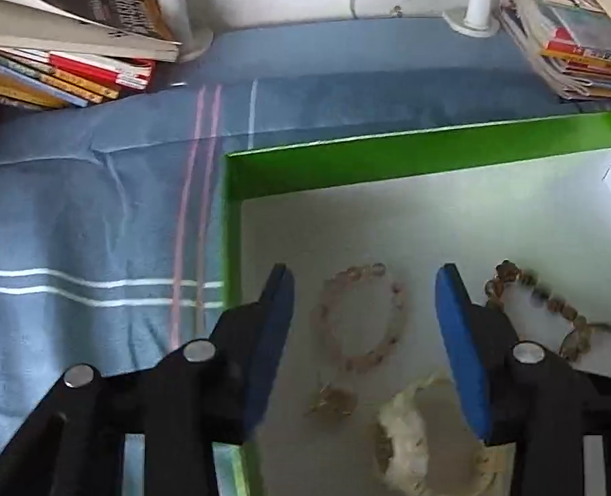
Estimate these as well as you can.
Prompt: Work out how far the surface at [178, 390] is from the camera's viewpoint.
Response: 7.2 centimetres.

Prompt: Locate the green box and estimate the distance from the camera (centimeters).
Response: [432, 145], 21.1 centimetres

Prompt: Could you figure out which of the surface at [547, 387] and the surface at [68, 59] is farther away?
Response: The surface at [68, 59].

